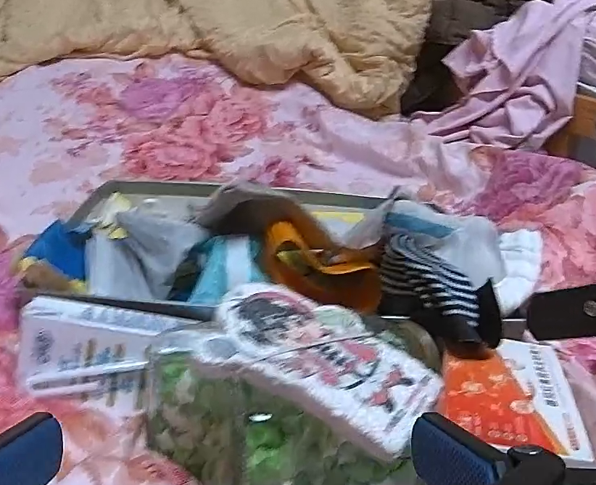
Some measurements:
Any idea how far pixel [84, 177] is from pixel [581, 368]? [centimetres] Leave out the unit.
54.3
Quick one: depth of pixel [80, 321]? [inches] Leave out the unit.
10.6
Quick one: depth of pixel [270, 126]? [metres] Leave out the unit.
0.807
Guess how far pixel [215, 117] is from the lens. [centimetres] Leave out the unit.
78.2
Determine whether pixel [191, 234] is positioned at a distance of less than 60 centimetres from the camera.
Yep
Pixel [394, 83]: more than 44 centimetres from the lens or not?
Yep
